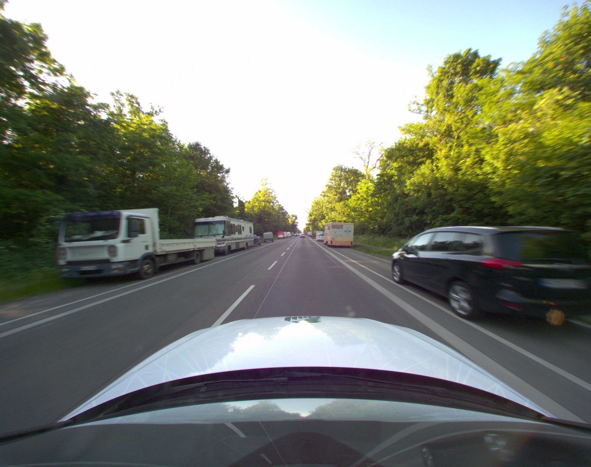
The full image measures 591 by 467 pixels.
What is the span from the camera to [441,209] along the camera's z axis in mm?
15485

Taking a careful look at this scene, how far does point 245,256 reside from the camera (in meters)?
16.0

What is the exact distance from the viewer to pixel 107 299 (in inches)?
226

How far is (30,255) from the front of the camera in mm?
10811

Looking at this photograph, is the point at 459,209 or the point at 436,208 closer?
the point at 459,209

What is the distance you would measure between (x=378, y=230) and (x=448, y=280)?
31.9m

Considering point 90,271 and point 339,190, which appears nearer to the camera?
point 90,271

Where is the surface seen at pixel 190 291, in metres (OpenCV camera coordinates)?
(-3.01, 1.62, 6.08)

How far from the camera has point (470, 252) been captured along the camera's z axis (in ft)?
12.8

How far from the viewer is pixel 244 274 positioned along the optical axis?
8.57 meters

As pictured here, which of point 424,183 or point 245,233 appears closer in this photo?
point 424,183

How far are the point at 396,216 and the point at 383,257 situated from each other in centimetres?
818

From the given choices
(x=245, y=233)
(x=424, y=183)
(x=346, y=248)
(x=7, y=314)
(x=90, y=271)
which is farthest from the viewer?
(x=245, y=233)

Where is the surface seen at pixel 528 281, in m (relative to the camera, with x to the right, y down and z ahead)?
(3.37, 0.71, 3.25)

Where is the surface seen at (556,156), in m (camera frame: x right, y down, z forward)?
(9.94, -2.91, 8.55)

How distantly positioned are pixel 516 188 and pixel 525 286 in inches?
350

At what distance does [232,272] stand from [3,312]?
18.7 ft

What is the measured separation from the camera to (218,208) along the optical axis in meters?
39.1

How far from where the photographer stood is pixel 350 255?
1489 cm

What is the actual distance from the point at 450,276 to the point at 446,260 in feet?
1.01

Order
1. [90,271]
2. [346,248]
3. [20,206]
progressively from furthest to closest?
[346,248], [20,206], [90,271]

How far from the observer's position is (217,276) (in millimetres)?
8310

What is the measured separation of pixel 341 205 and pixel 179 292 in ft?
176
